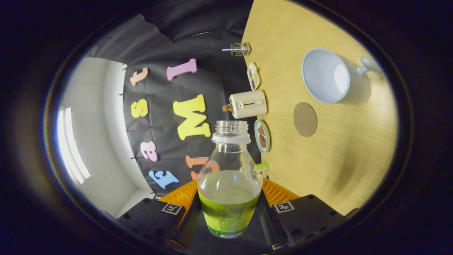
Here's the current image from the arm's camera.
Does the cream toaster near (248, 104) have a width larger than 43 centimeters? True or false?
false

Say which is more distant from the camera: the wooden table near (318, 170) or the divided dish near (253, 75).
divided dish

